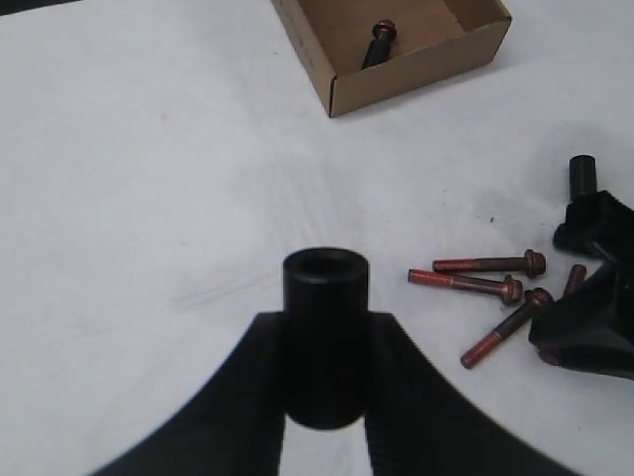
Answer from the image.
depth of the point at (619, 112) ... 411 millimeters
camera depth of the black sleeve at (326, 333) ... 105 millimeters
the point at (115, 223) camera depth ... 368 millimeters
